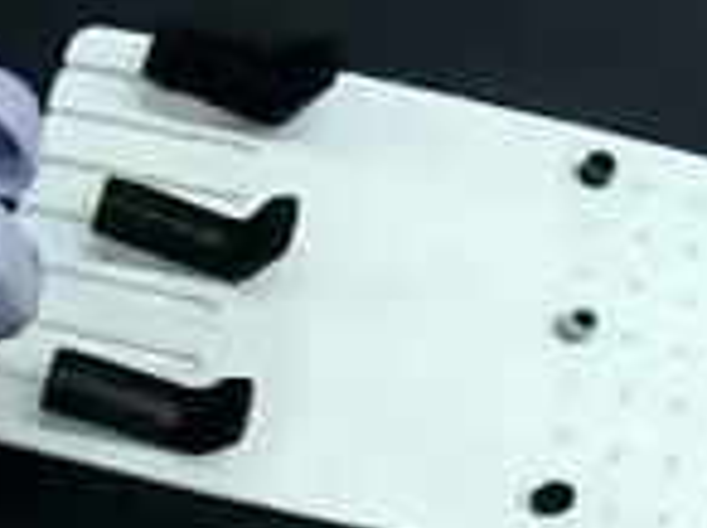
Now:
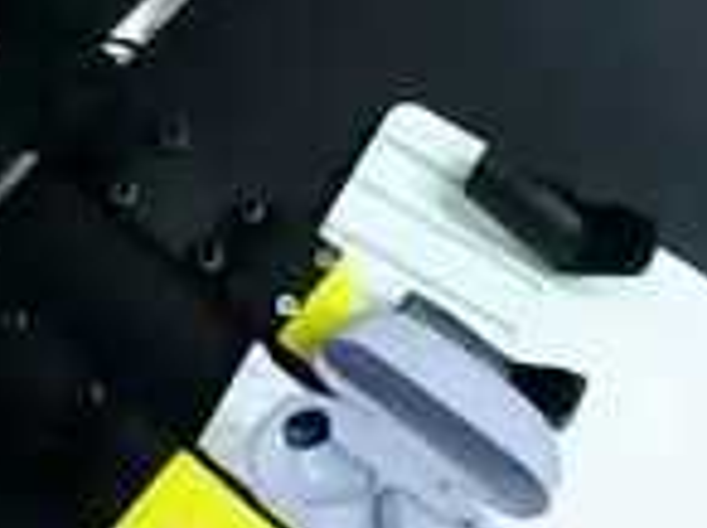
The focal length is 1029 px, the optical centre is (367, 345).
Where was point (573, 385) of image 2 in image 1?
[287, 212]
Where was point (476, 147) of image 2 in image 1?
[145, 41]
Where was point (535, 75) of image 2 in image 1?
out of view
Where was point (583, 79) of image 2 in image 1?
out of view
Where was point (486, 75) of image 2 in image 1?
out of view
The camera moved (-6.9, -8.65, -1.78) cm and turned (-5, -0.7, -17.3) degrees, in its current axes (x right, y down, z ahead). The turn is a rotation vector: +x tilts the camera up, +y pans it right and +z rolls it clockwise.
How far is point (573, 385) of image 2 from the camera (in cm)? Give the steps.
In image 1: (287, 212)
Lens distortion: small
Corrected for the turn = (287, 212) rotated by (5, 0.7, 17.3) degrees = (356, 105)
Shift in y = 105 - 385 = -280 px
Pixels from centre = 105 - 345 = -240 px
Depth = (focal length · move down - pixels from centre · move ahead) / shift = (1029 · (-8.65) - (-240) · (-1.78)) / (-280) = (-8900.85 - 427.2) / (-280) = -9328.05 / (-280) = 33.3 cm
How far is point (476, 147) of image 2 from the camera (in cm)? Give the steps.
In image 1: (145, 41)
Lens distortion: too large to triangulate
Estimated depth ≈ 37.0 cm
